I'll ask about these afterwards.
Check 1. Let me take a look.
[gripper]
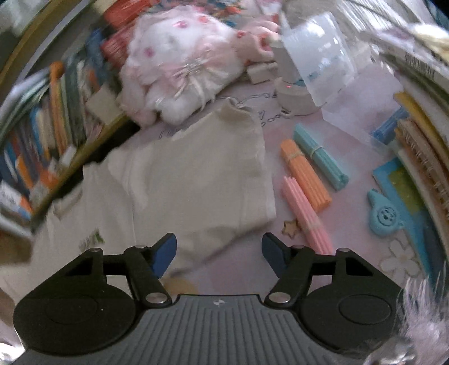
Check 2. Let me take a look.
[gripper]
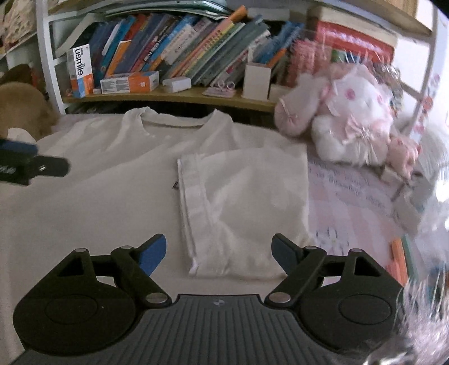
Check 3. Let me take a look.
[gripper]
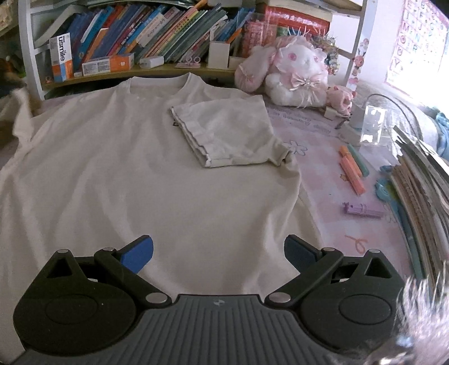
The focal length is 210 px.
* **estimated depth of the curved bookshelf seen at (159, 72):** 45.8 centimeters
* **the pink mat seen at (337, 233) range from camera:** 21.5 centimeters
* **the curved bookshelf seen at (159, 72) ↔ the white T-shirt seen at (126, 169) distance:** 33.8 centimeters
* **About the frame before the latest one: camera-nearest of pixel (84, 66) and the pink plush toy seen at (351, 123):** the pink plush toy seen at (351, 123)
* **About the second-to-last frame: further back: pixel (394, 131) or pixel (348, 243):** pixel (394, 131)
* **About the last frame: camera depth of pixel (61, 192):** 21.2 centimeters
